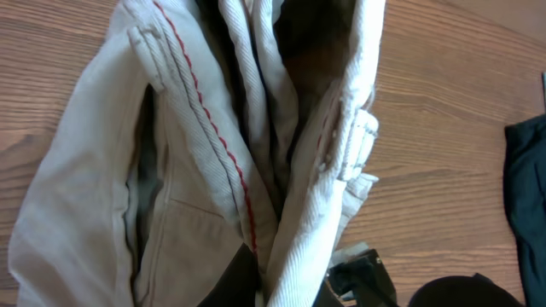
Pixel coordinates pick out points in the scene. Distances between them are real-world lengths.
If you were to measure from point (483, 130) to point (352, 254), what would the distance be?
36.5cm

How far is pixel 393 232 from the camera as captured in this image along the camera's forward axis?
369 mm

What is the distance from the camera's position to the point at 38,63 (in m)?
0.224

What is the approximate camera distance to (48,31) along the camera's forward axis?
22.7 centimetres

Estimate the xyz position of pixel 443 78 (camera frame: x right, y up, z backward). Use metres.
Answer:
(0.254, 0.115, -0.413)

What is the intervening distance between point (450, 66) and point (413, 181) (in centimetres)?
19.1

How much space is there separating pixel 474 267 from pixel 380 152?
263 millimetres

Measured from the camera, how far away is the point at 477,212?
0.438 meters

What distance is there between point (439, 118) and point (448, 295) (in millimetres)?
318

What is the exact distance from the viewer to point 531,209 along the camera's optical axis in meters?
0.483

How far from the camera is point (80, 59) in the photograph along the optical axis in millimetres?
236

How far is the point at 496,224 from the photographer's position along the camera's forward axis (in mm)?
456

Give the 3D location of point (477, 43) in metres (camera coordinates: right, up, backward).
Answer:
(0.332, 0.180, -0.447)

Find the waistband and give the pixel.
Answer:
(255,128)

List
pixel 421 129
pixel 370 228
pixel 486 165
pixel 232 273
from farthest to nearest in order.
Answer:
pixel 486 165 → pixel 421 129 → pixel 370 228 → pixel 232 273

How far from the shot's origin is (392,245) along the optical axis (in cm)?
36.8

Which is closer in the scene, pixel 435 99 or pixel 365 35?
pixel 365 35

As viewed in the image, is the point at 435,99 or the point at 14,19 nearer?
the point at 14,19
